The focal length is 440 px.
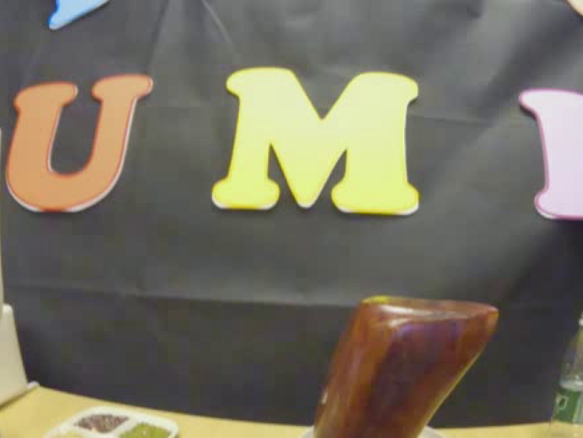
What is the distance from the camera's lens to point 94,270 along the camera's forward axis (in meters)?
0.717

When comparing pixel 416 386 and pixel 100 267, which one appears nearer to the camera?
pixel 416 386

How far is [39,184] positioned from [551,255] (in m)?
0.971

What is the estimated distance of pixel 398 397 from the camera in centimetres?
7.2

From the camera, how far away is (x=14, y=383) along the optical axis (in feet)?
1.823

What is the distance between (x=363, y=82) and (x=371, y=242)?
1.148 feet

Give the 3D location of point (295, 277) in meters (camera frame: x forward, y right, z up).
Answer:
(0.716, 0.006, -0.110)

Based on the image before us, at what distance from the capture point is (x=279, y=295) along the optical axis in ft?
2.334

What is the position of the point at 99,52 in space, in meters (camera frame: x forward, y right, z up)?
(0.761, -0.400, 0.397)

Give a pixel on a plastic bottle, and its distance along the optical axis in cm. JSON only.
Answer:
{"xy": [579, 379], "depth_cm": 42.1}

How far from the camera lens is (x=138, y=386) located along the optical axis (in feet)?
2.268

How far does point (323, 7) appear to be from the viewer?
807 millimetres

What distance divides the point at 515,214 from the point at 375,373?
2.399 ft

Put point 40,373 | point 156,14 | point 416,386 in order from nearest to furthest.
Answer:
point 416,386, point 40,373, point 156,14

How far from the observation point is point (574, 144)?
69.6 centimetres

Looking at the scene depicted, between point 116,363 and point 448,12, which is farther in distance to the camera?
point 448,12

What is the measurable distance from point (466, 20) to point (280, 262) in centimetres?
69.8

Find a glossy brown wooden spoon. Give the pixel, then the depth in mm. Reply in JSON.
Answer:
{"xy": [395, 386], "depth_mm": 72}

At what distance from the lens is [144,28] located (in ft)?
2.539
